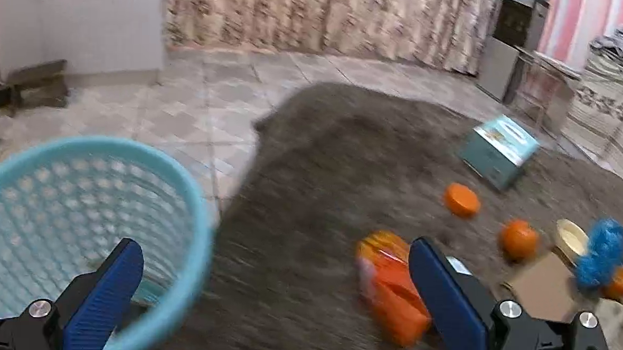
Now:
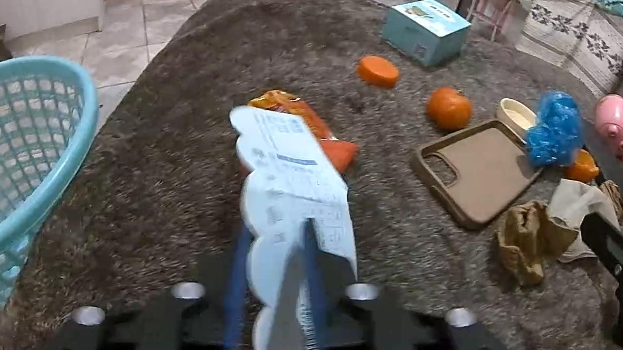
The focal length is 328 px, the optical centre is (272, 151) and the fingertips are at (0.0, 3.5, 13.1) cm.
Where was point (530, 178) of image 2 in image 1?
[575, 298]
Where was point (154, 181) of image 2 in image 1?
[284, 317]
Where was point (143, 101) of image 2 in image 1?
[260, 225]
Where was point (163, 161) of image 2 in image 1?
[291, 297]
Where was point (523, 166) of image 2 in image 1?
[571, 288]
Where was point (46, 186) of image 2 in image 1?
[171, 308]
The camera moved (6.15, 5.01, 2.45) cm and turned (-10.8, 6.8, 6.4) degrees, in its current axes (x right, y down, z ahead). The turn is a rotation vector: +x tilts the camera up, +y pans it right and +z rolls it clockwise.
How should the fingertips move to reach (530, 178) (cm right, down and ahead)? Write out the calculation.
Same point in image 1: (575, 298)
Lens distortion: too large to triangulate
Estimated depth ~ 21.6 cm
Right of the camera ~ 22.2 cm
Down from the camera ~ 2.3 cm
Offset = (right, down, depth) - fingertips = (22.2, 2.3, 21.6) - (0.0, 3.5, 13.1) = (22.2, -1.2, 8.5) cm
Would closing now pinch that exact spot? no
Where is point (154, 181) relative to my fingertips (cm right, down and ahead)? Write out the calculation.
Same point in image 1: (284, 317)
Lens distortion: too large to triangulate
Estimated depth ~ 18.2 cm
Right of the camera ~ -6.9 cm
Down from the camera ~ 1.7 cm
Offset = (right, down, depth) - fingertips = (-6.9, 1.7, 18.2) - (0.0, 3.5, 13.1) = (-6.9, -1.8, 5.1) cm
Would closing now pinch that exact spot? no
